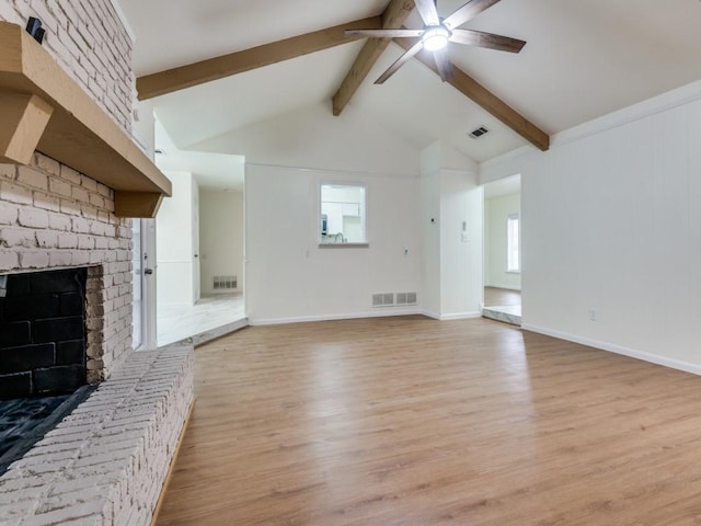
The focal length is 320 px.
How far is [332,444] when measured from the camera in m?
1.82

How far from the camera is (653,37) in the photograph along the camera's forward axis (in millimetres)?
2643

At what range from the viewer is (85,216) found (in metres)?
1.64

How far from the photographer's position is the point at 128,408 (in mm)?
1415

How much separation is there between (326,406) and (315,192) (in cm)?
360

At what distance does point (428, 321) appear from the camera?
5078mm

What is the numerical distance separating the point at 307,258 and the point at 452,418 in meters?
3.49

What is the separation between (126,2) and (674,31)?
404 cm

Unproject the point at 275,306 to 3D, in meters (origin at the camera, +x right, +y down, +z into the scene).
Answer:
(-1.16, 0.67, 4.96)

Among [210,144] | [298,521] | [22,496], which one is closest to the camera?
[22,496]

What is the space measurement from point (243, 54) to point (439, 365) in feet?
11.7

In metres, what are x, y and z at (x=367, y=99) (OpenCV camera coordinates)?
(0.27, -2.56, 5.00)

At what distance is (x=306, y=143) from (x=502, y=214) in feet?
20.0

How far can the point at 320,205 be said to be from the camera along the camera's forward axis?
5180 millimetres

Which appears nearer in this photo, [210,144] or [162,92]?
[162,92]

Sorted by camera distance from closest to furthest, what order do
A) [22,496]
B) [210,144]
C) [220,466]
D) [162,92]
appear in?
[22,496]
[220,466]
[162,92]
[210,144]

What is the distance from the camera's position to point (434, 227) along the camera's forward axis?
5.39 m

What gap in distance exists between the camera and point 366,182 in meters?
5.45

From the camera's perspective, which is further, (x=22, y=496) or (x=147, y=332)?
(x=147, y=332)

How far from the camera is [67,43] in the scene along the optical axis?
1515 mm

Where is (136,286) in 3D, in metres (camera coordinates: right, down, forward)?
(-2.11, 0.23, 3.15)

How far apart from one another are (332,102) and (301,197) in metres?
1.66
